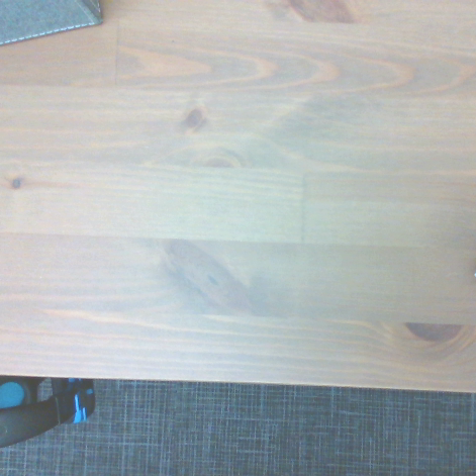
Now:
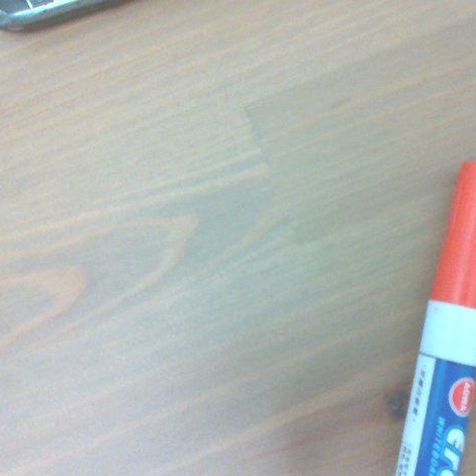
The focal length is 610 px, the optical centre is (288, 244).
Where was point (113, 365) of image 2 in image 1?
[411, 119]
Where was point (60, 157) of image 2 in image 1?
[424, 15]
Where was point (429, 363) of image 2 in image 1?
out of view
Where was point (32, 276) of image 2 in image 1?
[391, 64]
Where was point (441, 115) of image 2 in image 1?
out of view
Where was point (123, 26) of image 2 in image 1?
out of view
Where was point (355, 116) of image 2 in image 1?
out of view
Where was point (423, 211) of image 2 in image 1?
out of view
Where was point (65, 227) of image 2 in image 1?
[413, 48]
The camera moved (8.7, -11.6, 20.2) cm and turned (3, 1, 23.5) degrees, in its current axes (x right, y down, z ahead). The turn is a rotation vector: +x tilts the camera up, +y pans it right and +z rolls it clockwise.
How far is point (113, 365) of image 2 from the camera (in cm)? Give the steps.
Same point in image 1: (411, 119)
Lens distortion: small
Corrected for the turn = (411, 119) rotated by (-3, -1, -23.5) degrees = (346, 116)
Parallax in y = 116 - 365 = -249 px
Pixels from centre = 116 - 244 = -128 px
Depth = (focal length * move down - pixels from centre * move ahead) / parallax = (610 * (-11.6) - (-128) * 20.2) / (-249) = (-7076 - (-2585.6)) / (-249) = -4490.4 / (-249) = 18.0 cm
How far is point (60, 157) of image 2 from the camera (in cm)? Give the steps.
Same point in image 1: (424, 15)
Lens distortion: small
Corrected for the turn = (424, 15) rotated by (-3, -1, -23.5) degrees = (317, 18)
Parallax in x = 317 - 60 = 257 px
Pixels from centre = 317 - 288 = 29 px
Depth = (focal length * move right - pixels from centre * move ahead) / parallax = (610 * 8.7 - 29 * 20.2) / 257 = (5307 - 585.8) / 257 = 4721.2 / 257 = 18.4 cm
